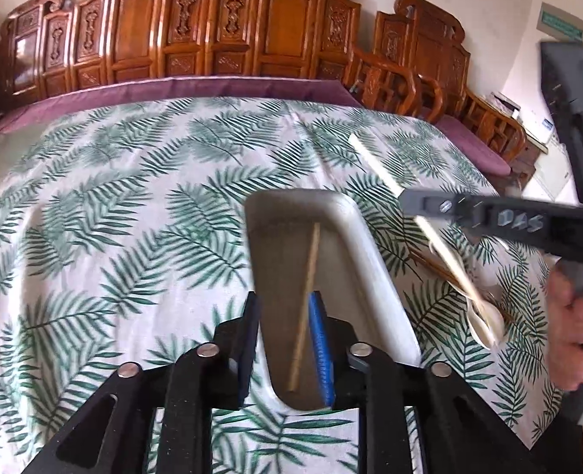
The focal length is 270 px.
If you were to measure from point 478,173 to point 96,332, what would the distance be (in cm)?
82.2

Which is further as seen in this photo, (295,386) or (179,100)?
(179,100)

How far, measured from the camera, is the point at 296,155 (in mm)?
423

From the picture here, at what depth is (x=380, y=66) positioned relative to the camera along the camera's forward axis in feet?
2.73

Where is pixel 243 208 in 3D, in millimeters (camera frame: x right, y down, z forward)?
(-45, -27, 246)

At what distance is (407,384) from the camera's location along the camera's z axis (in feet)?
0.22

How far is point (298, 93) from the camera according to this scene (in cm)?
93.6

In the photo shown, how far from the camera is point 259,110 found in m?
0.52

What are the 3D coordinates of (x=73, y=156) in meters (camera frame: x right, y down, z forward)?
(-0.387, -0.142, 0.339)

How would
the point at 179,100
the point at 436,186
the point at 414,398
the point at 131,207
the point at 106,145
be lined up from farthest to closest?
the point at 179,100
the point at 436,186
the point at 106,145
the point at 131,207
the point at 414,398

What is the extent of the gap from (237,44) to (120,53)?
0.56 metres

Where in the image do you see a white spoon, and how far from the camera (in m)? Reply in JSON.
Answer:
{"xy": [486, 320], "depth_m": 0.248}

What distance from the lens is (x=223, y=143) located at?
1.361ft

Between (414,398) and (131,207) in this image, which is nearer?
(414,398)

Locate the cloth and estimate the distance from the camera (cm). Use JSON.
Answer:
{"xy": [112, 220], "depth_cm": 27.3}

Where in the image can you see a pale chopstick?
(376, 164)

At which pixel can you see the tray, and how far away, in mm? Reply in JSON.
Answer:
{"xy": [365, 259], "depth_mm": 263}

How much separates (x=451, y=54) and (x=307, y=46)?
2.976 ft

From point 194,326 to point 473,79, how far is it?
2023 mm

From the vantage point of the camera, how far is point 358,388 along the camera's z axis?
0.07 m

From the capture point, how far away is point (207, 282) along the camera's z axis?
0.821 ft

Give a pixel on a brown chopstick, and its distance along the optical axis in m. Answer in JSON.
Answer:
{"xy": [436, 270], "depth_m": 0.311}
